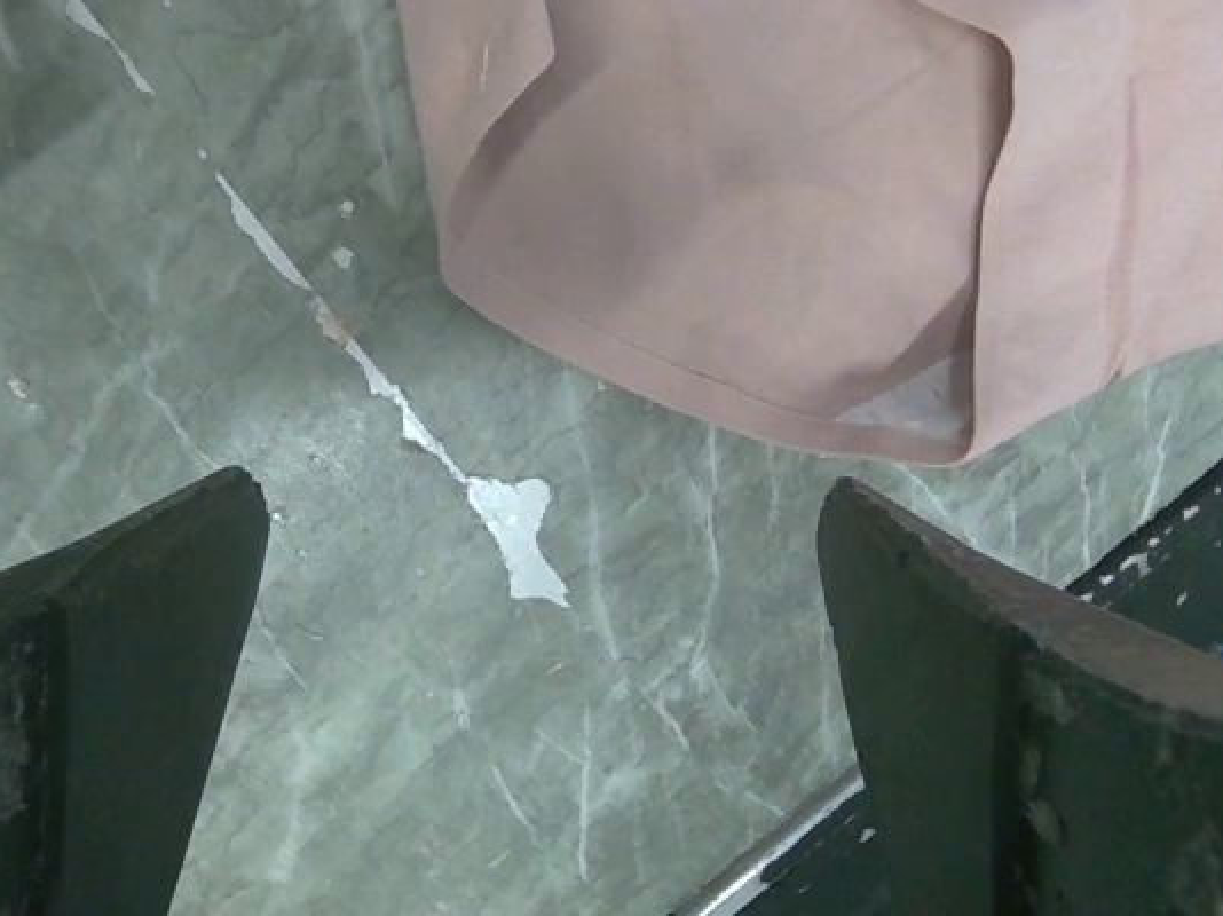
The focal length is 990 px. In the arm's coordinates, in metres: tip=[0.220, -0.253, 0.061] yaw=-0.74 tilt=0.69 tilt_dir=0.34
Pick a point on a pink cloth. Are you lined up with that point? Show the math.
Pink cloth: at (919, 101)
Spot straight below the gripper: (454, 393)
Offset right in the image ≈ 0.101 m
Offset up in the image ≈ 0.056 m
Image right, in the arm's axes = (cos(yaw), sin(yaw)) = (cos(-0.74), sin(-0.74)) = (0.738, -0.674)
Image up, in the arm's axes = (-sin(yaw), cos(yaw)) = (0.674, 0.738)
Move = offset right · image right + offset up · image up = 0.101 · (0.738, -0.674) + 0.056 · (0.674, 0.738) = (0.112, -0.027) m
New position = tip + move = (0.220, -0.253) + (0.112, -0.027) = (0.332, -0.280) m
Distance to move = √(0.112² + (-0.027)²) = 0.115 m
Lined up (within 0.02 m)? 0.115 ≥ 0.02, so no
